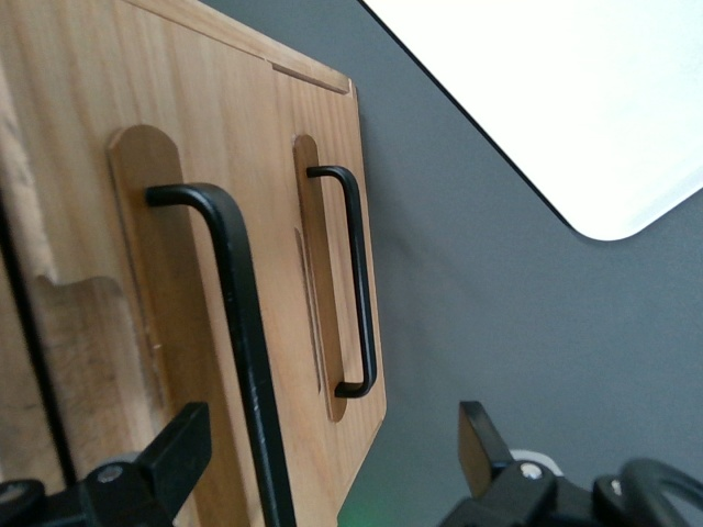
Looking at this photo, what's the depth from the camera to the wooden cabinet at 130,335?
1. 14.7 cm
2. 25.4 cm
1
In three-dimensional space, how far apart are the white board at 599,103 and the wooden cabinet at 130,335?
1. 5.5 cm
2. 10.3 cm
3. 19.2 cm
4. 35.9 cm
4
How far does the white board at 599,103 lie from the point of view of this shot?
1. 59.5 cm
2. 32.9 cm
2
